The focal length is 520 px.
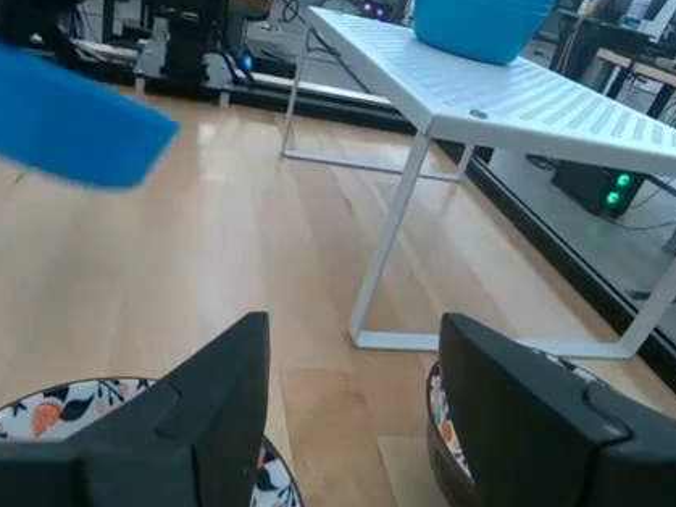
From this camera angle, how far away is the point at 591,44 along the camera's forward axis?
109.00 inches

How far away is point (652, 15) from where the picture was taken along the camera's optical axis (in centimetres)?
255.5

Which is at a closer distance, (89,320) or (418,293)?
(89,320)

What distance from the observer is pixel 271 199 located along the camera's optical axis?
50.0 cm

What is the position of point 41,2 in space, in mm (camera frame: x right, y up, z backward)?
(-171, 144, -287)

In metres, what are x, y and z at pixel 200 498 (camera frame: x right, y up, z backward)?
(-0.016, -0.029, -0.060)

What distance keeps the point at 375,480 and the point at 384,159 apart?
498mm

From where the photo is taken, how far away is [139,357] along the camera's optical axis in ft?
0.924

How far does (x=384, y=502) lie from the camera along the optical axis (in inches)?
9.59

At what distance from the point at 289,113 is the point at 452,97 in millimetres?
370

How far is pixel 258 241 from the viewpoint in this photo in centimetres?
42.1

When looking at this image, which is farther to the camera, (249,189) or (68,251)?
(249,189)

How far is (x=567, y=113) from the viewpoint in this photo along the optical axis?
1.161 ft

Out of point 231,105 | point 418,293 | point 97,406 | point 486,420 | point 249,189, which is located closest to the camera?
point 486,420

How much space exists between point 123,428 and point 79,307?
27.6 cm

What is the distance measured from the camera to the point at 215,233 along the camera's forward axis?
0.413m

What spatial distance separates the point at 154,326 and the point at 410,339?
16.8 centimetres

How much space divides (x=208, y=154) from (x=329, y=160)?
14.8 cm

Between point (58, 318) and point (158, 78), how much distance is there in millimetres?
485

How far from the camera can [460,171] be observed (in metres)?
0.698

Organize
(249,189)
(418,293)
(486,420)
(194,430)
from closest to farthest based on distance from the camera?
1. (194,430)
2. (486,420)
3. (418,293)
4. (249,189)

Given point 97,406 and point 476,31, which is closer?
point 97,406

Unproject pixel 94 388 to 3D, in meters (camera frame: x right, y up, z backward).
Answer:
(-0.113, -0.062, -0.232)
